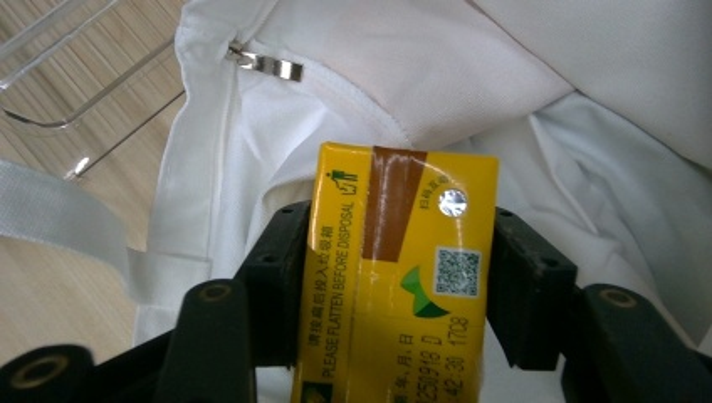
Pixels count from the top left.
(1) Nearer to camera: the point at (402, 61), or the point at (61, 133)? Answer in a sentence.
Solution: The point at (402, 61) is in front.
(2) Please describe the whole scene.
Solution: A black gripper holds a yellow carton with a brown stripe, printed text and a square code over a white fabric bag with a zip. The bag lies on a surface with a light wood-grain look. Part of a shiny wire or clear-edged object shows at the top left.
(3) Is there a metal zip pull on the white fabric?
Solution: Yes, a shiny metal zip pull is near the top of the fabric.
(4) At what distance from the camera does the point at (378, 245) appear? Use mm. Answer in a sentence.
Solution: I'd say 81 mm.
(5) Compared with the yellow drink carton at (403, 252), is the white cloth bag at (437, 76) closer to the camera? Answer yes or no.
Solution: no
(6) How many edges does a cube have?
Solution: A cube has twelve edges.
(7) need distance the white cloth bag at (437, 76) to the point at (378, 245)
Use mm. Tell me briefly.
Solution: Estimated: 97 mm.
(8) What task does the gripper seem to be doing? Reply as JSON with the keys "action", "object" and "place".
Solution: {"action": "putting in or taking out", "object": "small printed carton", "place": "white fabric bag"}
